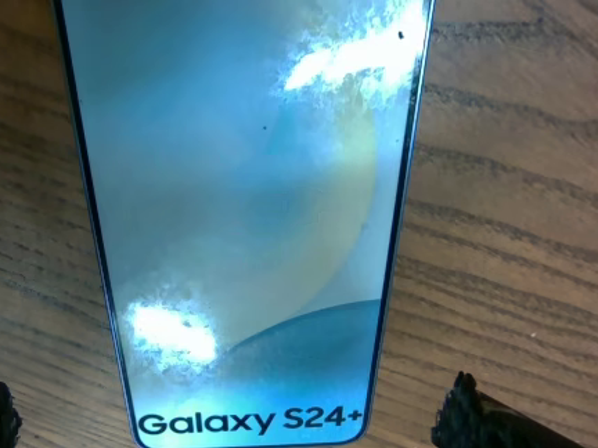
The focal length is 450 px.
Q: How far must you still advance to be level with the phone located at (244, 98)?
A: approximately 3.1 centimeters
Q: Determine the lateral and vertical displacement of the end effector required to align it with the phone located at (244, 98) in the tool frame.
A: right 0.3 centimeters, up 5.9 centimeters
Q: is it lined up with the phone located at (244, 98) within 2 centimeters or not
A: no
